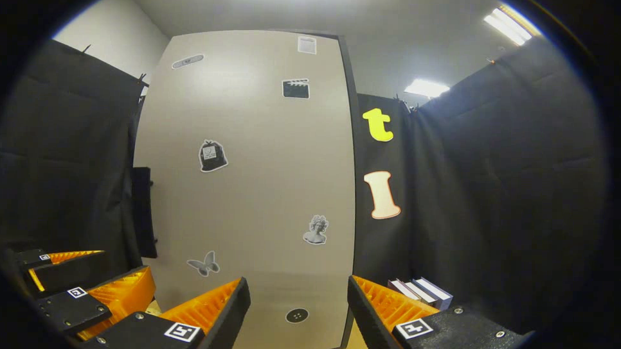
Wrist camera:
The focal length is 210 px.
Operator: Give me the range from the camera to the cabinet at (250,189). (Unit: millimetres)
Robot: 256 millimetres
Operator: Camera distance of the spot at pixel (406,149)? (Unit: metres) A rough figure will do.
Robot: 1.17 metres
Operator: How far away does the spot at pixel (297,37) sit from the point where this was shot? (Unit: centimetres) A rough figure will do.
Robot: 30 centimetres
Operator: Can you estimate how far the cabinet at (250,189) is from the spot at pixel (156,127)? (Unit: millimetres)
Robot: 188 millimetres
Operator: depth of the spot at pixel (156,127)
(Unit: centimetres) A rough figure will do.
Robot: 24 centimetres
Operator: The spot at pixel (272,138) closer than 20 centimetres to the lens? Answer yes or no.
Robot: no
